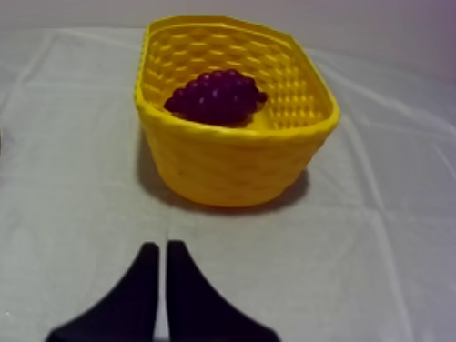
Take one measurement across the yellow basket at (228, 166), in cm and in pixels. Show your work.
True size: about 15.6 cm
Edges: (134, 95), (329, 132)
Size in pixels = sqrt((329 - 134)^2 + (132 - 95)^2) = 198 px
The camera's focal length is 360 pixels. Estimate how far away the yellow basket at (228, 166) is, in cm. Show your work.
Depth = focal length * true size / size in pixels = 360 * 15.6 / 198 = 28.4 cm
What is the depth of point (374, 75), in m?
0.557
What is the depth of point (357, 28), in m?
0.571
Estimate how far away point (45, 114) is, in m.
0.410
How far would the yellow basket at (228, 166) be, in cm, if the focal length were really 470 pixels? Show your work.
Depth = focal length * true size / size in pixels = 470 * 15.6 / 198 = 37.0 cm
